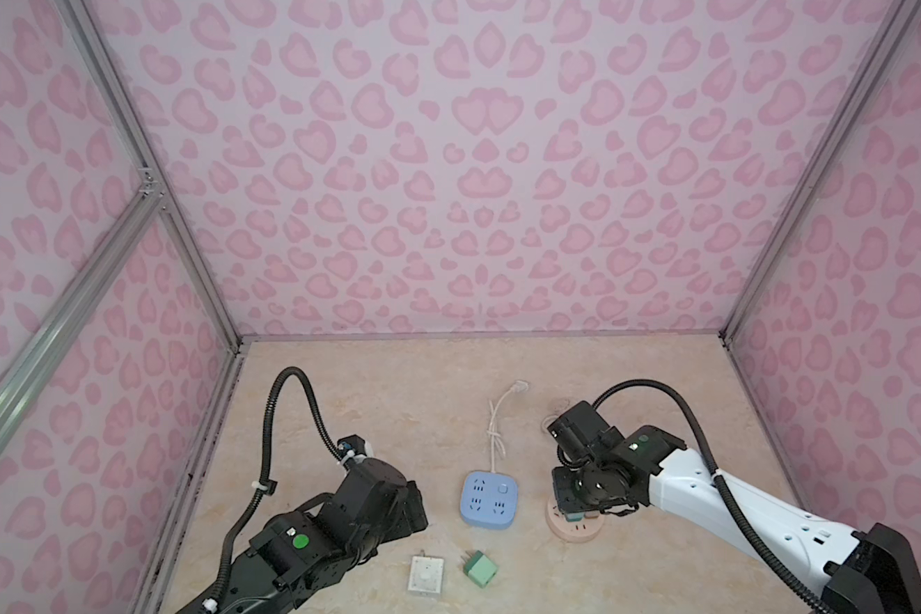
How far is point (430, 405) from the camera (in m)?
1.108
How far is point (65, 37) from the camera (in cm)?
74.9
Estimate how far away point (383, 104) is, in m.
0.880
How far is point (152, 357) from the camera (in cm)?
97.0
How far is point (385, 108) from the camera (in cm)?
88.6
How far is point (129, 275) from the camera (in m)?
0.910
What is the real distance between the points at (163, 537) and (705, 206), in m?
1.215
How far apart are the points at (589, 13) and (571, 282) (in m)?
0.502
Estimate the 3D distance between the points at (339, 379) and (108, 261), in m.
0.489
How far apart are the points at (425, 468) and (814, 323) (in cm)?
79.8
